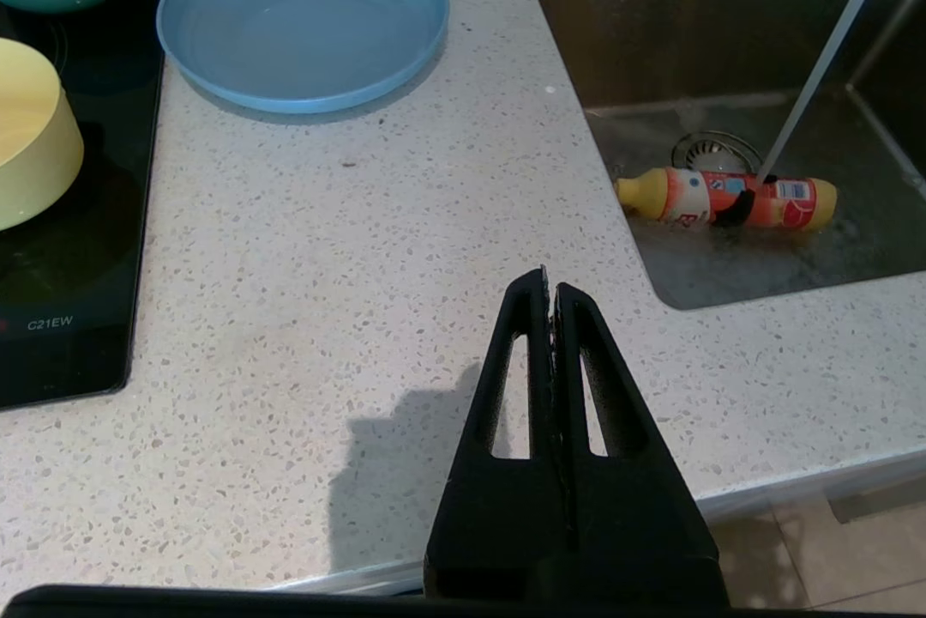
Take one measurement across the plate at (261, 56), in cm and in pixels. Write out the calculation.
Actual span: about 15.9 cm
Endpoints: (169, 56), (431, 56)
Span in pixels = 431 - 169 = 262 px
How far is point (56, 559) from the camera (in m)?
0.227
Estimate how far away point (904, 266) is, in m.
0.629
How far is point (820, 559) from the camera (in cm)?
108.2
